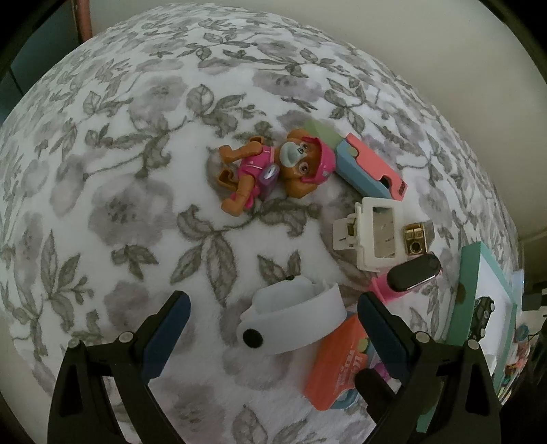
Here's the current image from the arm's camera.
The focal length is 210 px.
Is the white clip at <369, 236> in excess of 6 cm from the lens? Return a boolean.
True
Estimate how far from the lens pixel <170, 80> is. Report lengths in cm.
15.9 cm.
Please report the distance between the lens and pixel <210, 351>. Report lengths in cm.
11.2 cm.
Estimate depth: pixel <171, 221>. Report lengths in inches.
5.0 in.
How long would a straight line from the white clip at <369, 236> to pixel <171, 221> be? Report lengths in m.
0.131 m.
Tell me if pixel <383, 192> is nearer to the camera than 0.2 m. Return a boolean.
True
